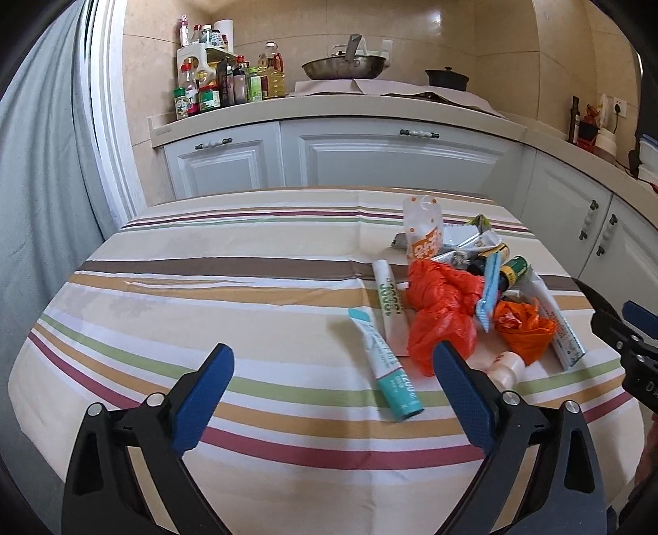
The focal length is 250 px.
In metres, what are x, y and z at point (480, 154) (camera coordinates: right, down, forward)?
(0.471, -0.392, 0.639)

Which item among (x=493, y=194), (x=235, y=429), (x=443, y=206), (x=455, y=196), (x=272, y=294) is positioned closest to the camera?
(x=235, y=429)

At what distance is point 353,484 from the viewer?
10.1 cm

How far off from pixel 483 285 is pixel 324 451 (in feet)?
0.497

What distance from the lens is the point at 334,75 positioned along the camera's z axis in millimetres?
665

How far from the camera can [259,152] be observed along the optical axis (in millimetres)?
641

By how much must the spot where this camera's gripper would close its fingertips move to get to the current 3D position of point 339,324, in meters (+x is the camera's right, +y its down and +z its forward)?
(0.005, 0.002, 0.065)

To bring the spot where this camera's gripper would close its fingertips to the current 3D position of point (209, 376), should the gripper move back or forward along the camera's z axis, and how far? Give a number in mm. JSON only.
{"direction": "back", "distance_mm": 46}

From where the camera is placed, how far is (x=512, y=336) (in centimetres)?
15.4

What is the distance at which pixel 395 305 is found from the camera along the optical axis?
0.642 ft

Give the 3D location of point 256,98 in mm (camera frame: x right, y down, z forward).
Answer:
(-281, -648, 722)

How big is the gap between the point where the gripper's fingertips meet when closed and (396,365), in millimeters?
49

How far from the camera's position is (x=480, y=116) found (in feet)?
1.792

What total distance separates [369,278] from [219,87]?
0.783m

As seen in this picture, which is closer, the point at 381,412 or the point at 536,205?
the point at 381,412

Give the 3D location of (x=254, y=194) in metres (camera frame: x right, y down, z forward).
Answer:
(-0.144, -0.151, 0.431)

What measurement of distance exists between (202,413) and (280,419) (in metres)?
0.072

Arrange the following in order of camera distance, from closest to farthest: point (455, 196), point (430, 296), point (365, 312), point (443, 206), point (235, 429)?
point (235, 429), point (430, 296), point (365, 312), point (443, 206), point (455, 196)

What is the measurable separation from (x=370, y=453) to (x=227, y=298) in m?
0.177

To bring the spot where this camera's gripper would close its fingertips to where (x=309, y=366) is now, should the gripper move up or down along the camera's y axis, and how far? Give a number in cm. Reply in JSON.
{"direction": "down", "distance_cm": 2.7}

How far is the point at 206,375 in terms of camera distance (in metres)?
0.083

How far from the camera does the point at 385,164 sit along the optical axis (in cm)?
68.1

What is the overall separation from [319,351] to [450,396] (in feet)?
0.347

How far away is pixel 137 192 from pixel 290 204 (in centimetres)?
52.4

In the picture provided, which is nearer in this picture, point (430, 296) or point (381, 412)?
point (381, 412)

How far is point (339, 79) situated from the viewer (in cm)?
66.4
